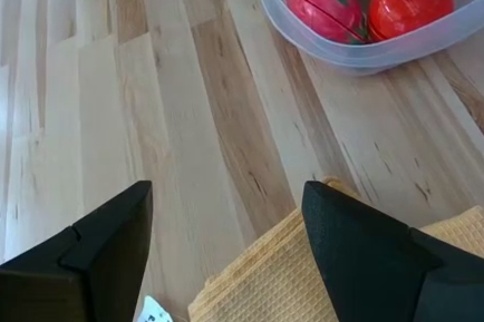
Operator: Estimate the left/right move needed to align the gripper with the yellow cloth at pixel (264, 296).
a. left 1.1 in b. right 1.1 in
Robot: b
Operator: Along the gripper's pointing direction, would the yellow cloth lie beyond a 5 in advance?
a. No b. Yes
Robot: a
